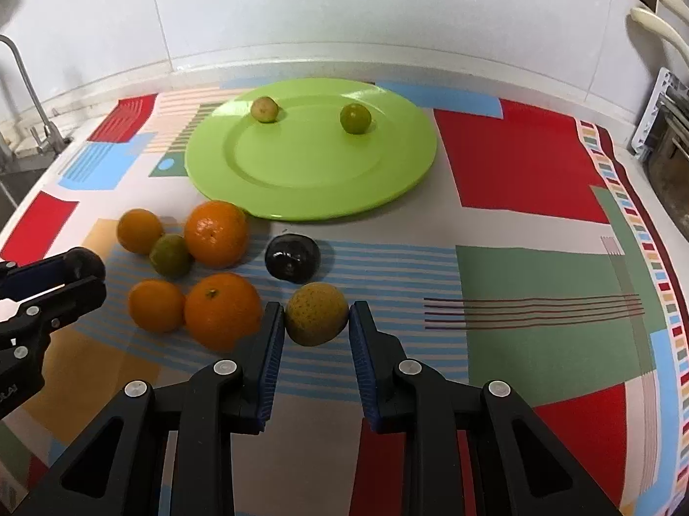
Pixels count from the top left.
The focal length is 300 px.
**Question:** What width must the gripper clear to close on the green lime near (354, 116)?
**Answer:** 2.8 centimetres

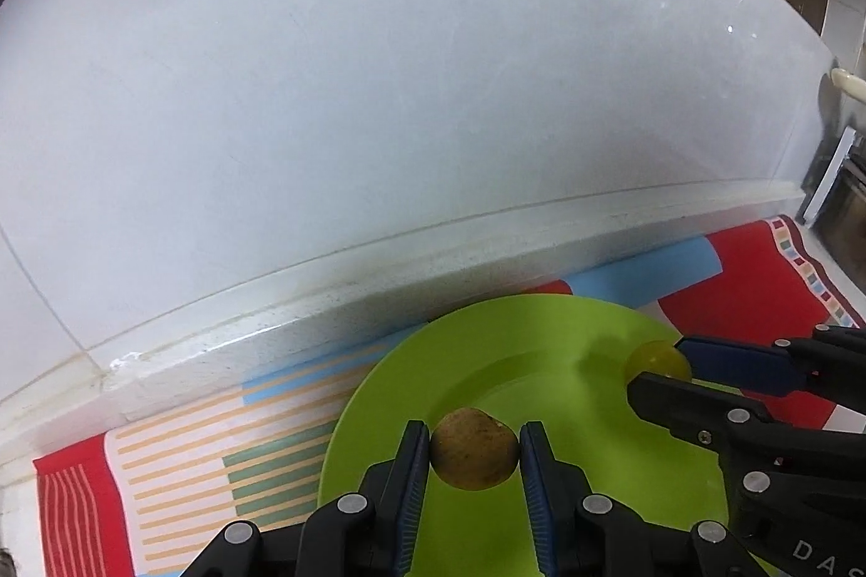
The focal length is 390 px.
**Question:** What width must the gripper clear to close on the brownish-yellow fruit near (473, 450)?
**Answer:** 2.7 centimetres

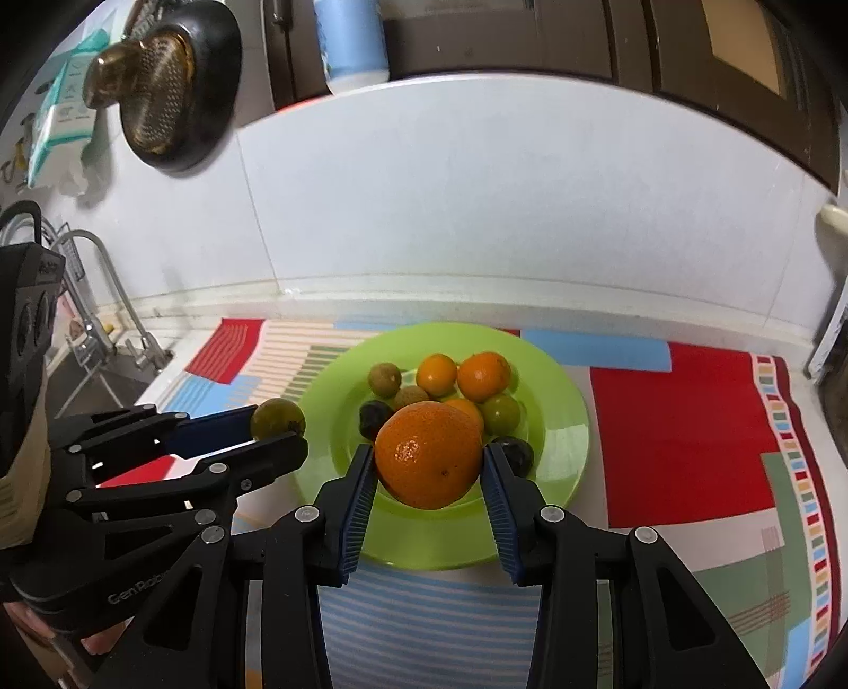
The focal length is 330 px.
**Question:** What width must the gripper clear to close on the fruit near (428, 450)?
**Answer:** 3.7 centimetres

